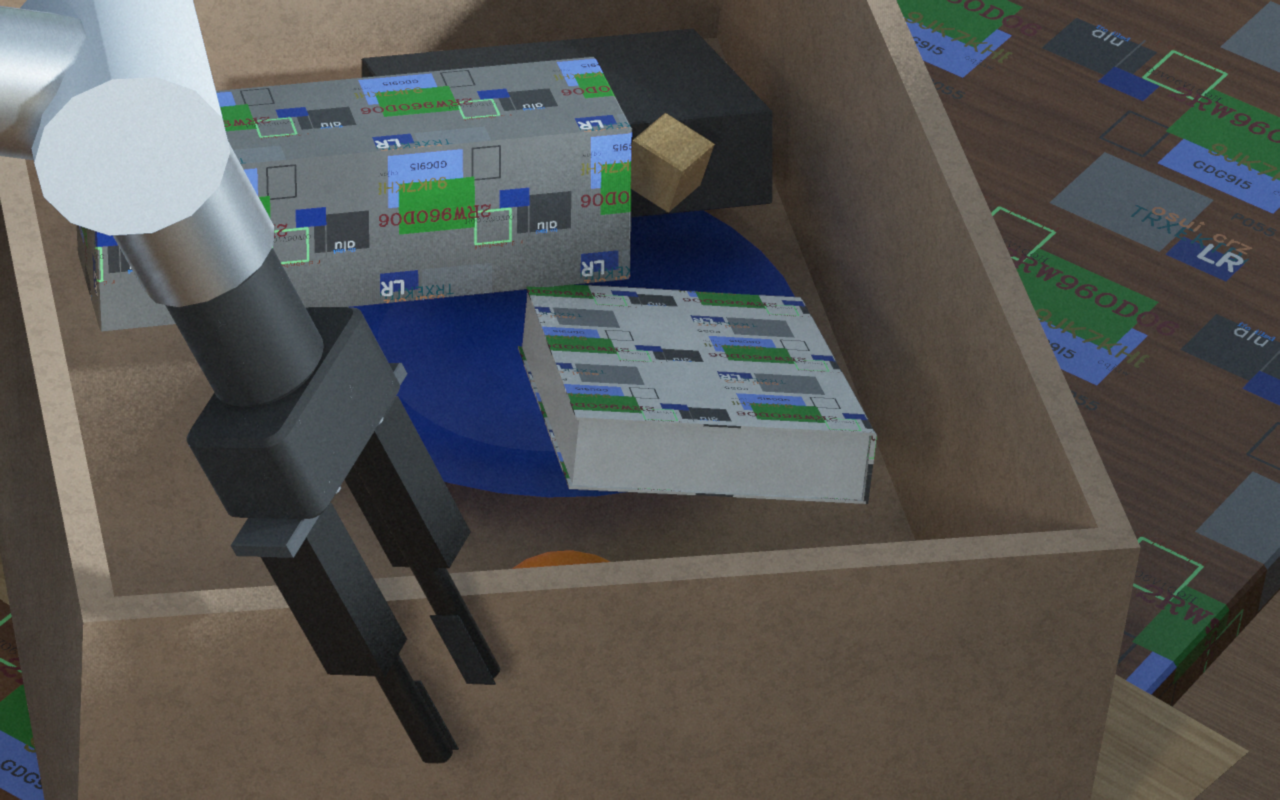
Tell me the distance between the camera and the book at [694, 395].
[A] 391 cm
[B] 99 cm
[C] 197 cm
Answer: [C] 197 cm
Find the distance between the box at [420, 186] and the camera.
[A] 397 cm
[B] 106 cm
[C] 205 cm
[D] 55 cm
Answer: [C] 205 cm
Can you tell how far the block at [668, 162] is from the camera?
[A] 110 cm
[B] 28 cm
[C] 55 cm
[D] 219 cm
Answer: [D] 219 cm
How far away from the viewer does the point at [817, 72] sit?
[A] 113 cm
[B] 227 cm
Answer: [B] 227 cm
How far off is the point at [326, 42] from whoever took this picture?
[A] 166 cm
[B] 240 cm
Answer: [B] 240 cm
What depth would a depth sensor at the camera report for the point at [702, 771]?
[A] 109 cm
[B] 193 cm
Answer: [B] 193 cm
